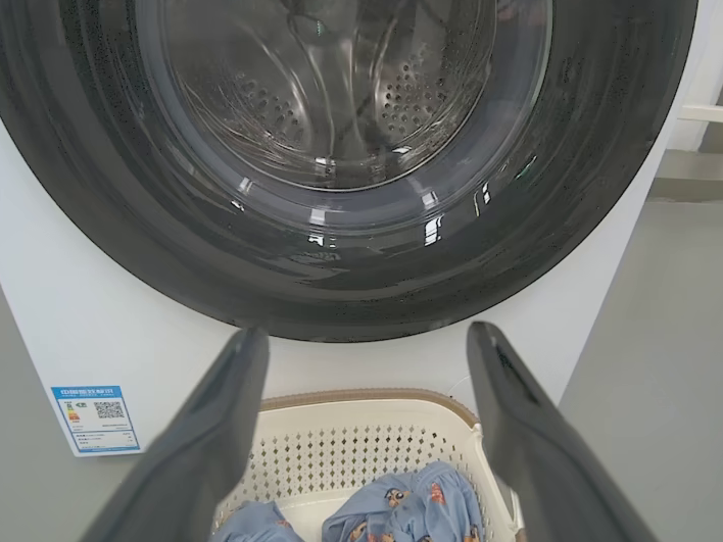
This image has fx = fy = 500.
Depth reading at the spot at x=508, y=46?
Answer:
38cm
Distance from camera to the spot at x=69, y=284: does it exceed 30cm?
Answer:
Yes
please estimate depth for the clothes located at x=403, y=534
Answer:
44cm
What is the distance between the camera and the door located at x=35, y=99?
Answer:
32cm
